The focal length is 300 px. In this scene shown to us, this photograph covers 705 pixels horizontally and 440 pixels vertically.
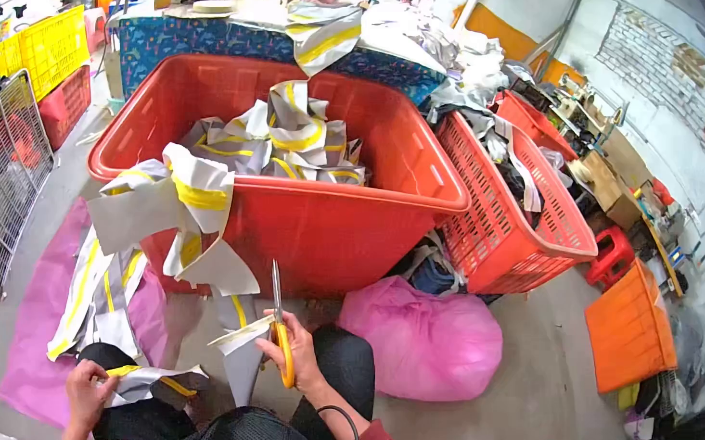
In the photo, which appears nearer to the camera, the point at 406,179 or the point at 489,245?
the point at 489,245

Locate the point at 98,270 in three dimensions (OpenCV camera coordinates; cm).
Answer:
(-82.5, 15.0, 69.4)

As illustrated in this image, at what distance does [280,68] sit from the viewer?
2.916ft

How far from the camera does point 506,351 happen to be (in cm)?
120.0

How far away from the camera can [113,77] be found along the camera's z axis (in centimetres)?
68.0

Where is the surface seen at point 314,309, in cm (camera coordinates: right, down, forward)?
(-12.4, 29.5, 94.4)

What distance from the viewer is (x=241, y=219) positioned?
0.585m

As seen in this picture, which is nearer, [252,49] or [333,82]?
[252,49]

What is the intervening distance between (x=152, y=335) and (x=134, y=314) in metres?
0.096

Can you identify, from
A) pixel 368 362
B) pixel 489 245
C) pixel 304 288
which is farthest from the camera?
pixel 304 288

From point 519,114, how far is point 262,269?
7.099 feet

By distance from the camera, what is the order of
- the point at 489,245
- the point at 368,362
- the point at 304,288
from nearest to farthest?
the point at 368,362 → the point at 489,245 → the point at 304,288

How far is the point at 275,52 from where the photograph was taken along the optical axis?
82.4cm

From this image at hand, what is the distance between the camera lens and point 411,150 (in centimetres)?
89.7

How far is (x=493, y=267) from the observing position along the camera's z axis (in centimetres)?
77.9

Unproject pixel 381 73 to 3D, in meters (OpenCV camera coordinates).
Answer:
(0.109, -0.501, 0.926)

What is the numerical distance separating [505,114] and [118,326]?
2682mm

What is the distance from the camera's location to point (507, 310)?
1.268 metres

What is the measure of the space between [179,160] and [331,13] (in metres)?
0.726

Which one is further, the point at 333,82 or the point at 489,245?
the point at 333,82

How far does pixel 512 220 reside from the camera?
2.256 feet

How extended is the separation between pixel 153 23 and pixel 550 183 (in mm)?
1496

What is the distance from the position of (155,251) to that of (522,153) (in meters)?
1.364
